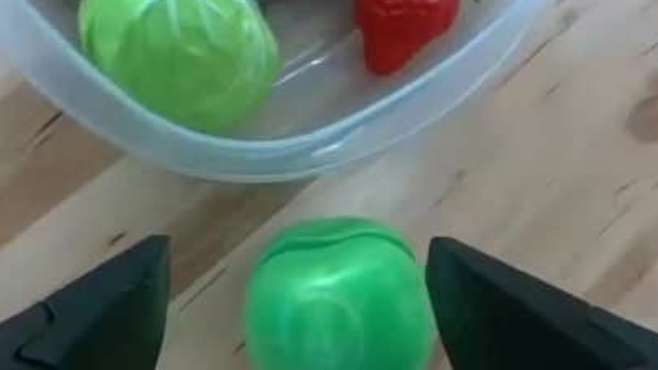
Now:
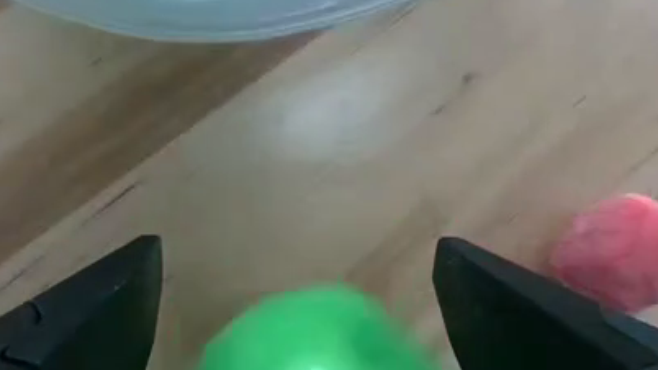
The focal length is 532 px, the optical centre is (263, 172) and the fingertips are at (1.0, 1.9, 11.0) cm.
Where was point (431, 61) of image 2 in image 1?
[431, 164]
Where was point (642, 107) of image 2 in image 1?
[601, 184]
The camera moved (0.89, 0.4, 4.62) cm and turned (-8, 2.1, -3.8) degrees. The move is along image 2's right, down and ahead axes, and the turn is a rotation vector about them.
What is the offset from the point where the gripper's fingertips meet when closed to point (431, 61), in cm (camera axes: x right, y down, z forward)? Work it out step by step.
Same point in image 1: (431, 164)
Lens distortion: small
With the camera's turn undone = (431, 164) rotated by (8, -2.1, 3.8) degrees = (414, 100)
Disparity in y = 100 - 61 = 39 px
Pixels from centre = 100 - 172 = -72 px
Depth = (focal length × move down - pixels from centre × move ahead) / disparity = (532 × 0.4 - (-72) × 4.62) / 39 = (212.8 - (-332.64)) / 39 = 545.44 / 39 = 14.0 cm
Right of the camera = (x - centre x) × depth / focal length = (431 - 263) × 14.0 / 532 = 4.4 cm
Down from the camera = (y - centre y) × depth / focal length = (61 - 172) × 14.0 / 532 = -2.9 cm
From the fingertips = (right, down, depth) - fingertips = (4.4, -2.9, 14.0) - (1.0, 1.9, 11.0) = (3.4, -4.8, 3.0) cm
Between the fingers? no
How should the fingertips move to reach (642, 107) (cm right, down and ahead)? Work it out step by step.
Same point in image 1: (601, 184)
Lens distortion: small
With the camera's turn undone = (601, 184) rotated by (8, -2.1, 3.8) degrees = (576, 131)
Disparity in x = 576 - 642 = -66 px
Pixels from centre = 576 - 263 = 313 px
Depth = (focal length × move right - pixels from centre × move ahead) / disparity = (532 × 0.89 - 313 × 4.62) / (-66) = (473.48 - 1446.06) / (-66) = -972.58 / (-66) = 14.7 cm
Right of the camera ≈ 10.6 cm
Down from the camera ≈ -1.8 cm
From the fingertips = (right, down, depth) - fingertips = (10.6, -1.8, 14.7) - (1.0, 1.9, 11.0) = (9.6, -3.7, 3.7) cm
Between the fingers? no
